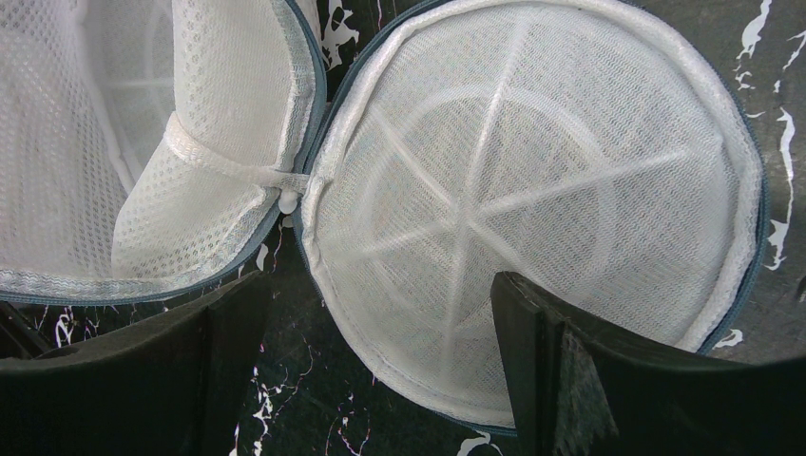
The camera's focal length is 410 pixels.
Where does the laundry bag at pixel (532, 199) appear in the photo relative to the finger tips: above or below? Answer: In the photo, the laundry bag at pixel (532, 199) is above the finger tips.
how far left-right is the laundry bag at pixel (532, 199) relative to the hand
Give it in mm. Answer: Should be 52 mm to the right.
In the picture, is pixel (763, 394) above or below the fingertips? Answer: In the picture, pixel (763, 394) is below the fingertips.
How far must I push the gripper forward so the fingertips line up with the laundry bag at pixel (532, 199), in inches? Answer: 0.6 in or so.
